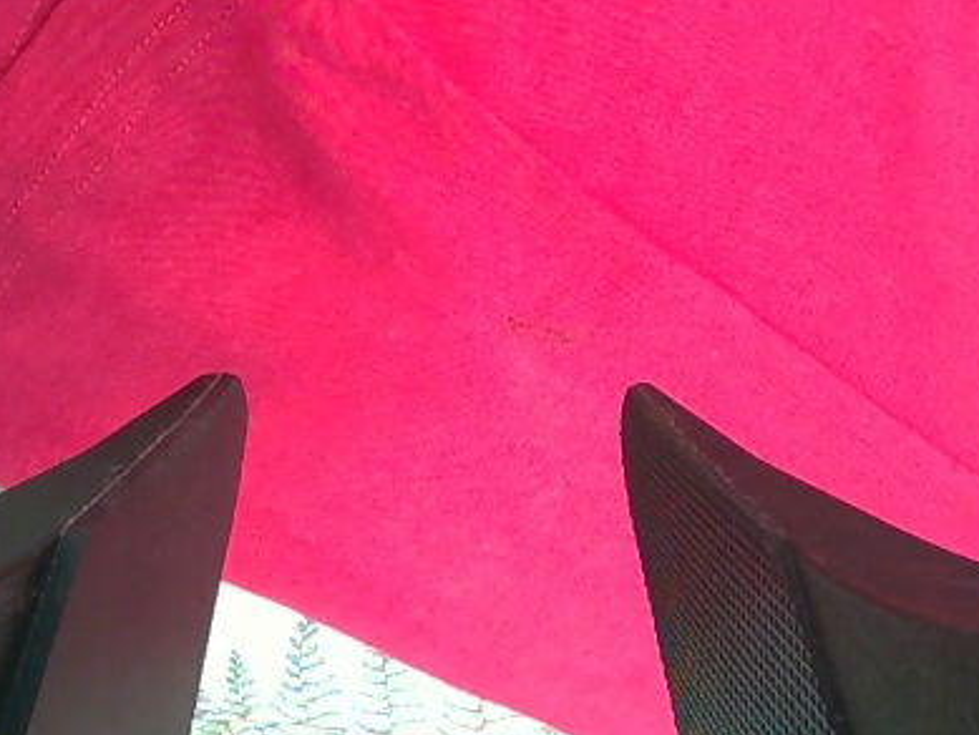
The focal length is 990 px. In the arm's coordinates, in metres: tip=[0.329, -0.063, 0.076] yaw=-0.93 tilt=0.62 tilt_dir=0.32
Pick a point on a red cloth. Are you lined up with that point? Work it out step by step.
Red cloth: at (758, 41)
Going straight down, the gripper lands at: (366, 292)
Gap right in the picture: about 0.081 m
Gap up in the picture: about 0.050 m
Picture right, in the arm's axes = (cos(yaw), sin(yaw)) = (cos(-0.93), sin(-0.93)) = (0.598, -0.802)
Picture up, in the arm's axes = (-sin(yaw), cos(yaw)) = (0.802, 0.598)
Move = gap right * picture right + gap up * picture up = 0.081 * (0.598, -0.802) + 0.050 * (0.802, 0.598) = (0.089, -0.035) m
Goal = tip + move = (0.329, -0.063) + (0.089, -0.035) = (0.418, -0.098) m
Length of the move = sqrt(0.089^2 + (-0.035)^2) = 0.096 m
Lined up (within 0.02 m)? 0.096 >= 0.02, so no
